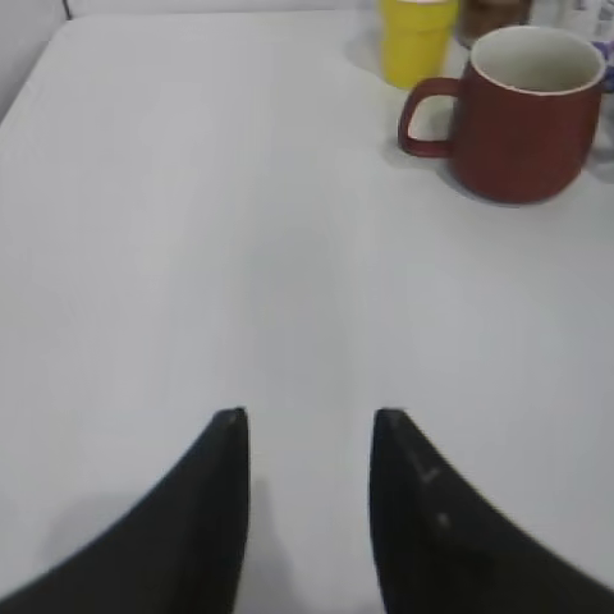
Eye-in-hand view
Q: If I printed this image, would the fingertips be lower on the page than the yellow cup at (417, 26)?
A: yes
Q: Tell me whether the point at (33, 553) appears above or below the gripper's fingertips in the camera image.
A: below
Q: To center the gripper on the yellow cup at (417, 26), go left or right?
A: right
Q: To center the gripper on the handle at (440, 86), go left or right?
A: right
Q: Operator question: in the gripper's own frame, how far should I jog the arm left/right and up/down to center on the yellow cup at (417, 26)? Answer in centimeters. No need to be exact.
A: 8 cm to the right, then 9 cm up
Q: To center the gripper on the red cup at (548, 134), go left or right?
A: right
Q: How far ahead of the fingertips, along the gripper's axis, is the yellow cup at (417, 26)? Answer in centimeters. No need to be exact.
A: about 40 cm
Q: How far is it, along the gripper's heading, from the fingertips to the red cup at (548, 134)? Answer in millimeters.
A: about 274 mm
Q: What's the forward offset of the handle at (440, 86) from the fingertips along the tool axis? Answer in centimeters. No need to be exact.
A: about 31 cm
